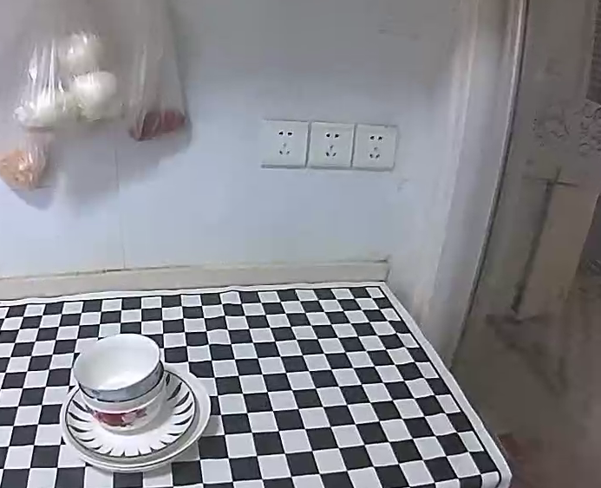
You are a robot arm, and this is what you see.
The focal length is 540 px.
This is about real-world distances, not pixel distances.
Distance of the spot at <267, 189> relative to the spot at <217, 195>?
9.5 cm
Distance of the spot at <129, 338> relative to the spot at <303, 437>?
27.5 cm
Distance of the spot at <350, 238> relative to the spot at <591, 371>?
56.3 cm
